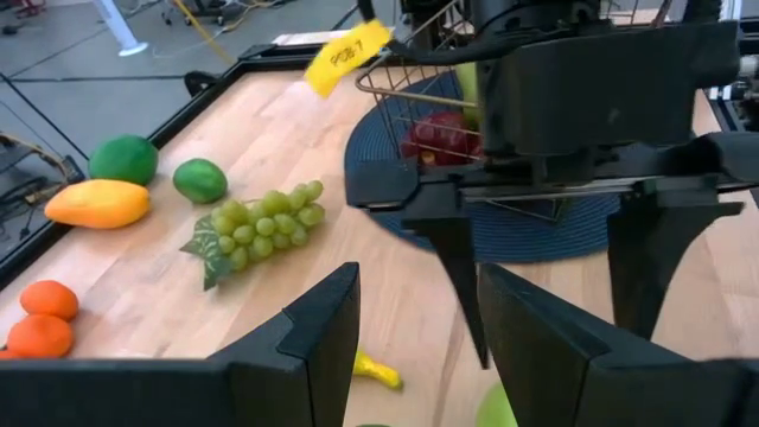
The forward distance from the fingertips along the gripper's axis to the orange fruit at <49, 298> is 21 cm.
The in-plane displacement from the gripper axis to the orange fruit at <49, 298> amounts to 32 cm left and 13 cm down.
